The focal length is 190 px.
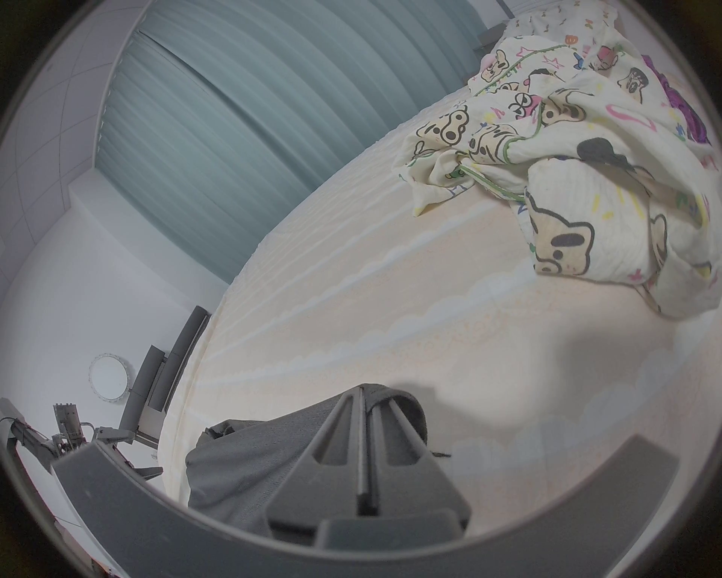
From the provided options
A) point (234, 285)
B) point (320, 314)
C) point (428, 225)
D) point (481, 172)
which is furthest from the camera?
point (234, 285)

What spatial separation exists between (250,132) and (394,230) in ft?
5.03

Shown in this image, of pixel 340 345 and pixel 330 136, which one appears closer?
pixel 340 345

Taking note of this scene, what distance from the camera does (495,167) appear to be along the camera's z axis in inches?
4.19

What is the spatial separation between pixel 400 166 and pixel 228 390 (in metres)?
0.39

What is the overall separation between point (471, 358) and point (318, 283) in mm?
200

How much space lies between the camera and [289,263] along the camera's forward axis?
39.6 cm

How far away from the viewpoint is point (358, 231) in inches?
10.47

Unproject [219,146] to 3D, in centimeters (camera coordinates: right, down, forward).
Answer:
(-106.6, -107.7, 105.9)

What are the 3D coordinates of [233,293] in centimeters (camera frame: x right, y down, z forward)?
(-56.9, 1.6, 77.9)

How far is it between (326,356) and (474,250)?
0.14 m

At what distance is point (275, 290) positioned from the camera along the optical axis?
1.182 feet

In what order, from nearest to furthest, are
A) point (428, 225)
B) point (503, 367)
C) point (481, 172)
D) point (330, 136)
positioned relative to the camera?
point (503, 367), point (481, 172), point (428, 225), point (330, 136)

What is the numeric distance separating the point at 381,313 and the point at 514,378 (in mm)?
96

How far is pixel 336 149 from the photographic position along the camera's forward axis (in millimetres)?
1118

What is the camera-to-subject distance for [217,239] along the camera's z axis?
5.592 ft

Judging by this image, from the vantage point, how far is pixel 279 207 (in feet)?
4.78

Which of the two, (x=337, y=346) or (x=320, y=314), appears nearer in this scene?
(x=337, y=346)

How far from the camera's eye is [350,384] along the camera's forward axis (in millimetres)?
127

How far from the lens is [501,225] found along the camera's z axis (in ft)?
0.38

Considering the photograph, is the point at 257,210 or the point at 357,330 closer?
the point at 357,330

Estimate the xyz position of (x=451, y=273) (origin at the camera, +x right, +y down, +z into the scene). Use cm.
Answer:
(6.1, -1.1, 12.5)

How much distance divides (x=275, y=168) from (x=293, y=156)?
170 mm
